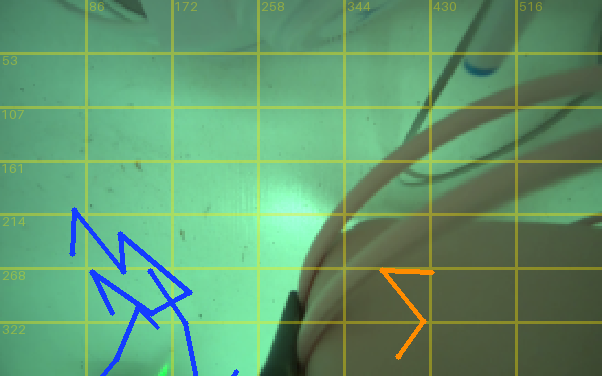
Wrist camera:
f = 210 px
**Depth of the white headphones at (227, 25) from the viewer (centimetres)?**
7.9

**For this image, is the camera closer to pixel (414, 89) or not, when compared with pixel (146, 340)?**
Yep

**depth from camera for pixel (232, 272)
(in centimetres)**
20.7

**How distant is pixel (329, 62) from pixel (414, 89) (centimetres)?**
6.2

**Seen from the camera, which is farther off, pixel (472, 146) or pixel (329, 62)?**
pixel (472, 146)

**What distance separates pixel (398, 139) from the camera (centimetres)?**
15.8

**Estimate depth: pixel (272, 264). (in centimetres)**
20.4

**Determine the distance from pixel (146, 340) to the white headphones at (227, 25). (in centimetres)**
32.2

